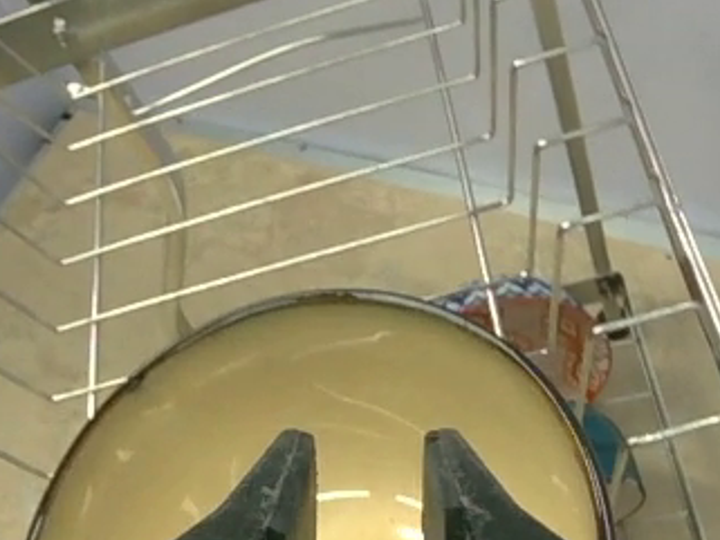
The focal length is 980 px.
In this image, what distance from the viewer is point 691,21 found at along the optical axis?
1.841ft

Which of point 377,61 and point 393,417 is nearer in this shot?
point 393,417

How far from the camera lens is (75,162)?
2.992ft

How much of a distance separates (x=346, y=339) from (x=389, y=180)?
560 mm

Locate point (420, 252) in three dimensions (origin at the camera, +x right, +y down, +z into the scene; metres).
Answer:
(0.046, -0.013, 0.739)

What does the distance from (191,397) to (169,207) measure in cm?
61.6

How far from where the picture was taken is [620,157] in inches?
26.69

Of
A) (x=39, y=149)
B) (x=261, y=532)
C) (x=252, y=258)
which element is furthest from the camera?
(x=39, y=149)

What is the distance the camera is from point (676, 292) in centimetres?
65.8

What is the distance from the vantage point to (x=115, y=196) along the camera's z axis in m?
0.87

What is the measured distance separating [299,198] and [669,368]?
0.33 metres

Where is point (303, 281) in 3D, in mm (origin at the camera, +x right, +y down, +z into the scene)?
(-43, 10, 757)

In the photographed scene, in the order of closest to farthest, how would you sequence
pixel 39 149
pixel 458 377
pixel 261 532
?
pixel 261 532
pixel 458 377
pixel 39 149

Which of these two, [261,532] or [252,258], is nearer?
[261,532]

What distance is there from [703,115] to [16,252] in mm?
581

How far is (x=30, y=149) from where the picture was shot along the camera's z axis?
95.8 cm

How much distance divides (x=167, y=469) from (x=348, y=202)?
22.04 inches

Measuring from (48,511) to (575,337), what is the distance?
38.6 centimetres

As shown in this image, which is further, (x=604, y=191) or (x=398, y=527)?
(x=604, y=191)

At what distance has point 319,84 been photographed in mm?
776

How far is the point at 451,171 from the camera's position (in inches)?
30.42

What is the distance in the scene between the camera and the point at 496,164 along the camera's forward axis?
75.3 centimetres

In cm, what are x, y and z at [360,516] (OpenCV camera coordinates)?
(0.0, 6.1, 23.8)
